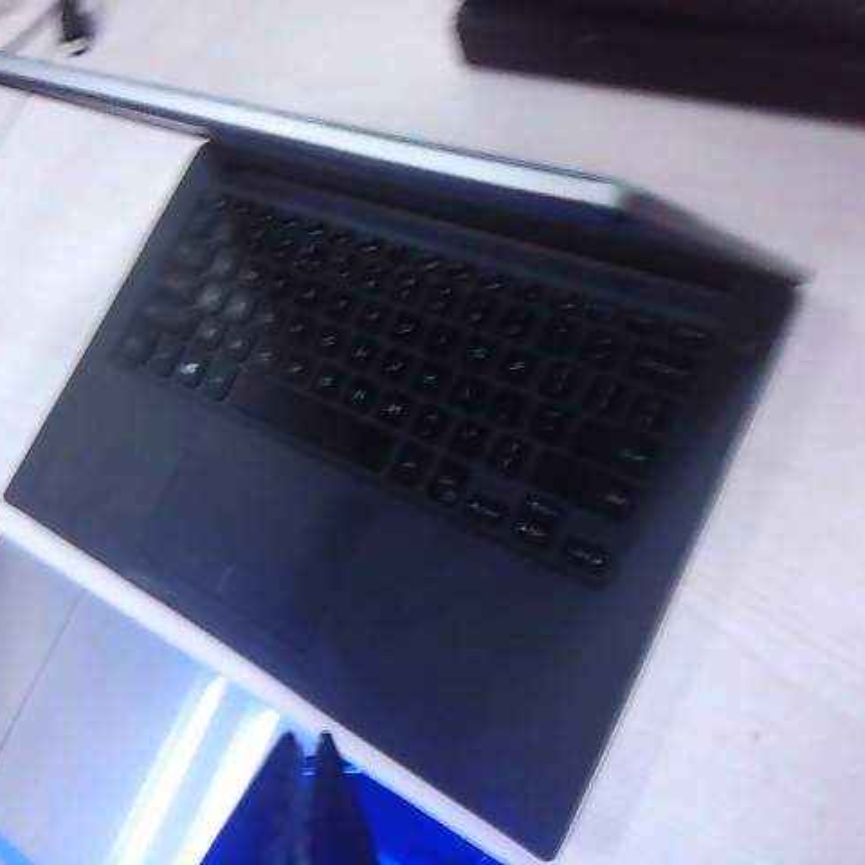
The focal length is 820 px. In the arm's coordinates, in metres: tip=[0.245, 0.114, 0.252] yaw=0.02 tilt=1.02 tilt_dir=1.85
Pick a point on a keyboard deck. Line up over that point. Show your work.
Keyboard deck: pixel (510, 400)
Going straight down, the gripper lands at: (623, 782)
Error right in the picture ≈ -0.028 m
Error up in the picture ≈ 0.142 m
Picture right, in the arm's axes = (cos(yaw), sin(yaw)) = (cos(0.02), sin(0.02)) = (1.000, 0.020)
Picture up, in the arm's axes = (-sin(yaw), cos(yaw)) = (-0.020, 1.000)
Move = error right * picture right + error up * picture up = -0.028 * (1.000, 0.020) + 0.142 * (-0.020, 1.000) = (-0.031, 0.141) m
Goal = tip + move = (0.245, 0.114) + (-0.031, 0.141) = (0.214, 0.255) m
Length of the move = sqrt((-0.031)^2 + 0.141^2) = 0.144 m
Lined up to begin with (within 0.02 m)? 0.144 >= 0.02, so no
